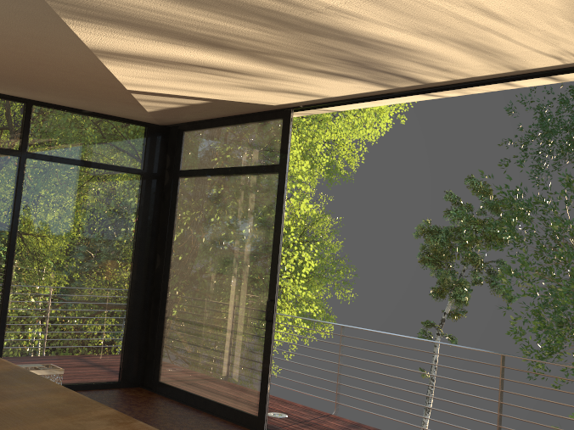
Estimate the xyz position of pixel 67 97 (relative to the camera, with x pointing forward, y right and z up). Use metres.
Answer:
(5.68, -1.66, 0.89)

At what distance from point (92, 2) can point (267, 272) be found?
12.5 ft

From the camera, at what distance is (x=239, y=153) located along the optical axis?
632 centimetres

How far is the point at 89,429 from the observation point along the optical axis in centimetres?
152

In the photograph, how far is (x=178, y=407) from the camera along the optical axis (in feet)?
21.0

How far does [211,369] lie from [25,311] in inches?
65.3

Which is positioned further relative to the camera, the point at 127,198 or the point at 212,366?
the point at 127,198

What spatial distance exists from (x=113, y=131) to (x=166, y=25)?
449 cm

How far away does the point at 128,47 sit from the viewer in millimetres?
3027

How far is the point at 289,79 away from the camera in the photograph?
13.6 feet

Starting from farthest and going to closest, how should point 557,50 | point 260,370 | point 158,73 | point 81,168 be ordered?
point 81,168 > point 260,370 > point 158,73 > point 557,50

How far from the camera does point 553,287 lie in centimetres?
996

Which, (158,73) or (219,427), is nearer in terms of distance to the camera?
(158,73)

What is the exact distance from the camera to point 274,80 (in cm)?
417

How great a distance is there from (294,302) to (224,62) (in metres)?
15.9

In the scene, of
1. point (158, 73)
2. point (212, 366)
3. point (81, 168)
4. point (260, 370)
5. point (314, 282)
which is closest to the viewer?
point (158, 73)

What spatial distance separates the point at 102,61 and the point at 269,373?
10.2 feet

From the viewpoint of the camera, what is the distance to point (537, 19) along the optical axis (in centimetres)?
270

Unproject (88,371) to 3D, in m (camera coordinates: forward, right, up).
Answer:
(6.83, -1.77, -1.39)

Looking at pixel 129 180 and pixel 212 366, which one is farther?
pixel 129 180

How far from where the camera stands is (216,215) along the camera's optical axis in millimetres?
6491

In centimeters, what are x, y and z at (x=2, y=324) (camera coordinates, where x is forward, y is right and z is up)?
(634, -236, -90)

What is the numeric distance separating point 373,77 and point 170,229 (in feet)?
11.1
